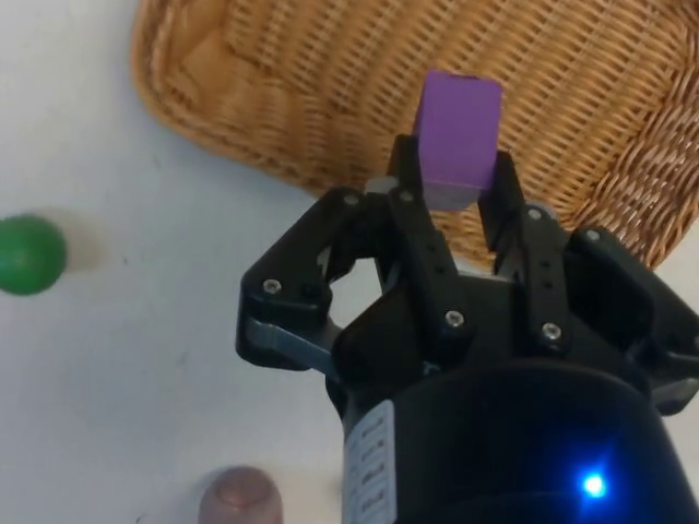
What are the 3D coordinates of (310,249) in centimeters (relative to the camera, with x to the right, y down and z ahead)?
(-1.0, -0.6, 16.9)

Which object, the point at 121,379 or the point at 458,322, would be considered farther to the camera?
the point at 121,379

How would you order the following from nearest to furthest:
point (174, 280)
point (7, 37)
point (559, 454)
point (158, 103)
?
point (559, 454), point (158, 103), point (7, 37), point (174, 280)

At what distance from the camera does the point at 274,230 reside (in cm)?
40.5

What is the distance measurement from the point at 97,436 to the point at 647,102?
0.420 meters

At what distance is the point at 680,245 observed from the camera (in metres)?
0.442

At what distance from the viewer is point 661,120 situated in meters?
0.367

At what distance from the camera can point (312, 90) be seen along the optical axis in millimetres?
346

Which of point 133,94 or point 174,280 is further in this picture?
point 174,280

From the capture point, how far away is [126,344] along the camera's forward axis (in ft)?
1.442

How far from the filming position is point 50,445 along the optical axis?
1.583ft

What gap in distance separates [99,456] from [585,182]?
38.8 centimetres

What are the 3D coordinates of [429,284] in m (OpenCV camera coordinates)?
(0.017, 0.002, 0.147)

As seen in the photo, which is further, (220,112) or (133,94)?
(133,94)

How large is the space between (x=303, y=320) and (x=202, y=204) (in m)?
0.254

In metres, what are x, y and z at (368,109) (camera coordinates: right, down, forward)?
(0.009, -0.088, 0.355)

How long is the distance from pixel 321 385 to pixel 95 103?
24.1 cm

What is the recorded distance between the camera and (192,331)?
17.32 inches

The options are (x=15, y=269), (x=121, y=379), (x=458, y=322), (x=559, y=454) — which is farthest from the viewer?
(x=121, y=379)

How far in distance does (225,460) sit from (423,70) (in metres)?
0.326

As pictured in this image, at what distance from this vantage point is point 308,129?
1.085ft

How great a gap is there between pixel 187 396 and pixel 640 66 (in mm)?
353

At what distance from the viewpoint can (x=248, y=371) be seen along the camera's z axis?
18.28 inches
